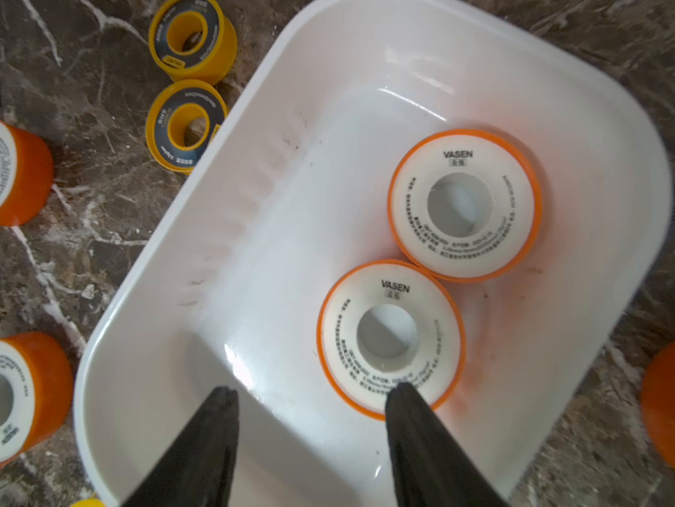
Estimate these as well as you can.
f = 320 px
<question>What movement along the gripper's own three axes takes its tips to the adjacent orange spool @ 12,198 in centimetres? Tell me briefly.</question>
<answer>I'd say 20.5 centimetres left, 0.1 centimetres up and 13.6 centimetres forward.</answer>
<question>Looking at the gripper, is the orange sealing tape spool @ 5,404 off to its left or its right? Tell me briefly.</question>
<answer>For the orange sealing tape spool @ 5,404, it's left.</answer>
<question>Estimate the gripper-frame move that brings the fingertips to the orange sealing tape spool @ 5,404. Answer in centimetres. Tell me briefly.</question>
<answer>You'd move 19.7 centimetres left, 10.3 centimetres down and 6.9 centimetres forward.</answer>
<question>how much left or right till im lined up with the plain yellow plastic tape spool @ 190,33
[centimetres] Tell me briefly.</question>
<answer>Should be 8.7 centimetres left.</answer>
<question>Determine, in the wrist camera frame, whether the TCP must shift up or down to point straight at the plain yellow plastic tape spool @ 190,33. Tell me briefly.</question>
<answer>Up, in the camera frame.</answer>
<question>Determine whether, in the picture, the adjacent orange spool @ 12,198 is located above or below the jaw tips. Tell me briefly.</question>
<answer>The adjacent orange spool @ 12,198 appears above the jaw tips in the picture.</answer>
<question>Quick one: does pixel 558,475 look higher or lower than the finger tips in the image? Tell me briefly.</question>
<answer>Pixel 558,475 is lower in the image.</answer>
